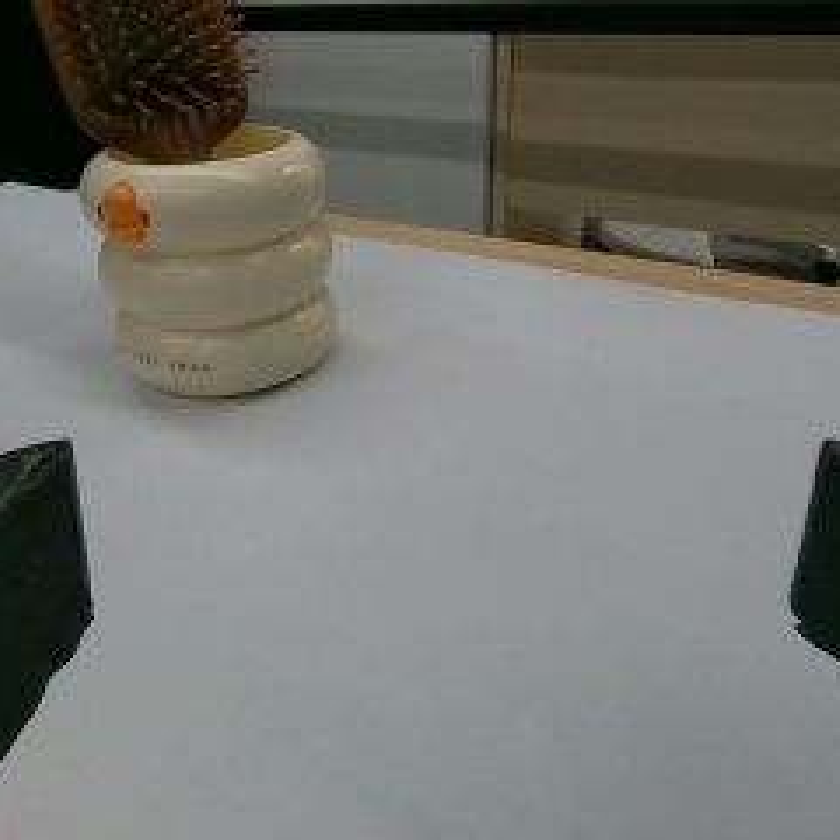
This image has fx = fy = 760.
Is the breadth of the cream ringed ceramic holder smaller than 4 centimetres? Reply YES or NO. NO
